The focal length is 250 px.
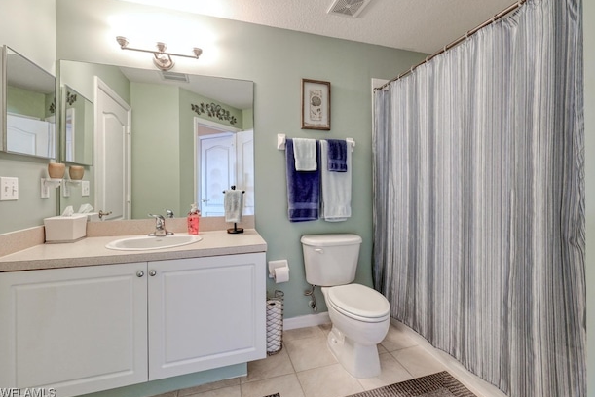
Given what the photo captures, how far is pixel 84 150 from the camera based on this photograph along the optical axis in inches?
65.4

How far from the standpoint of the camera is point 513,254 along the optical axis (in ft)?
3.70

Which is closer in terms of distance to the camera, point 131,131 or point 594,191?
point 594,191

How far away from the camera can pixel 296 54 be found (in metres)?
2.04

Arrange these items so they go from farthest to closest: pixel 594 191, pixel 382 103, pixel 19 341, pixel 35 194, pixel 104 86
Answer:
pixel 382 103, pixel 104 86, pixel 35 194, pixel 19 341, pixel 594 191

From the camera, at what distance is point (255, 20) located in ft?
6.24

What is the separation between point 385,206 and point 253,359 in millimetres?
1443

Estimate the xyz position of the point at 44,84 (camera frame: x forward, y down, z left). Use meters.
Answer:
(1.46, -0.66, 1.46)

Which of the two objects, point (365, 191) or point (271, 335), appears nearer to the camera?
point (271, 335)

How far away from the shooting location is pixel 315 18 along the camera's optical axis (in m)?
1.87

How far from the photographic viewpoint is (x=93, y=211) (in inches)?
65.7

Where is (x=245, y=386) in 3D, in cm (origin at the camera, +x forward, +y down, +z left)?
(148, 110, 30)

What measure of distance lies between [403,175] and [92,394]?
227 cm

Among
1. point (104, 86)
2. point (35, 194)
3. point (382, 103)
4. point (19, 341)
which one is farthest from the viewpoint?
point (382, 103)

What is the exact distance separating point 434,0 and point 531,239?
163cm

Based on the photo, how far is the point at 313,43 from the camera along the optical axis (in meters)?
2.08

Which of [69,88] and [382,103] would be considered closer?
[69,88]

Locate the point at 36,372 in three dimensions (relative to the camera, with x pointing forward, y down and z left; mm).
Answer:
(1162, 790, 1186)

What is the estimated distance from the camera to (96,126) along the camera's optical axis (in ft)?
5.53

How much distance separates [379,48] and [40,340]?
294 centimetres

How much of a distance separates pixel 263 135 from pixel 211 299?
4.00 feet

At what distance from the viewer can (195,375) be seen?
1468 mm

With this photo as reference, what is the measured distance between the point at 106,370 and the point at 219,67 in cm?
197
